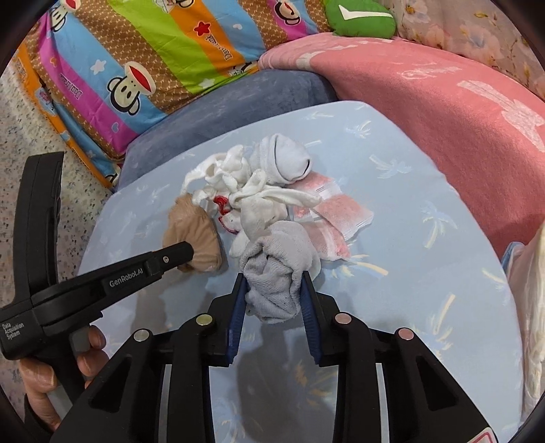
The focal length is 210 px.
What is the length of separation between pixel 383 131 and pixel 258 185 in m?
0.205

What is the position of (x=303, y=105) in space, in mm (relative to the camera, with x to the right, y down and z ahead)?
(88, -364, 541)

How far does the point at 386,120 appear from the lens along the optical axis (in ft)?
0.846

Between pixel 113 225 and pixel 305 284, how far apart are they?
1.360ft

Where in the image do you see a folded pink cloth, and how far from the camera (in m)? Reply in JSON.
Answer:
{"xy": [333, 217], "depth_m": 0.174}

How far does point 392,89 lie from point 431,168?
24.5cm

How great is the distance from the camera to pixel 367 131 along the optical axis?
0.820 ft

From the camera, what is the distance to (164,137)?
506mm

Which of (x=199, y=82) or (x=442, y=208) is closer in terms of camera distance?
(x=442, y=208)

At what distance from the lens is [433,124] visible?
0.857ft

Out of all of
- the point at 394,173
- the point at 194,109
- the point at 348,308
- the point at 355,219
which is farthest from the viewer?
the point at 194,109

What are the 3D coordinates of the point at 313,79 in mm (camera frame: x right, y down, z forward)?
(119, -446, 507)

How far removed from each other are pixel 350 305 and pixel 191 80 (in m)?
0.895

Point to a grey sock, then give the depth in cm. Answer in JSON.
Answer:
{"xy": [276, 272], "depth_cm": 11.9}

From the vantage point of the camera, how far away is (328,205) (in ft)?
0.601

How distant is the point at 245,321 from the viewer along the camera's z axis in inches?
6.28

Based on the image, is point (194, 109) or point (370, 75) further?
point (194, 109)

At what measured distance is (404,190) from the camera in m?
0.180

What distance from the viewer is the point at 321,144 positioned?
25.8cm
